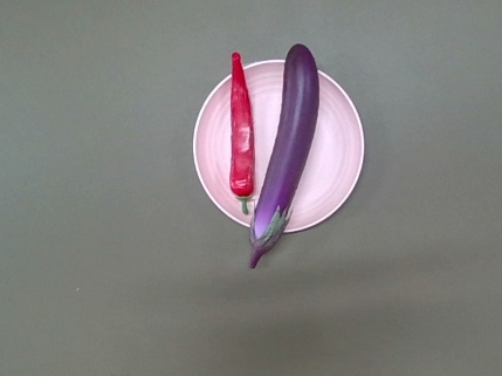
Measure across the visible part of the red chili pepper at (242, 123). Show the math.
Actual span ≈ 14.7 cm
Edge pixels: (241, 202), (243, 72)
Span in the image = √((243 − 241)² + (202 − 72)²) = 130 px
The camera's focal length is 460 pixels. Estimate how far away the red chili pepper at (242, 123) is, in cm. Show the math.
Distance = focal length × actual span ÷ span in the image = 460 × 14.7 ÷ 130 = 52.0 cm
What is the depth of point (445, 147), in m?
0.541
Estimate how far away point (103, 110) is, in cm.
54.6
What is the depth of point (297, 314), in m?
0.568
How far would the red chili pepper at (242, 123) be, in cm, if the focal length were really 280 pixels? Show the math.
Distance = focal length × actual span ÷ span in the image = 280 × 14.7 ÷ 130 = 31.7 cm
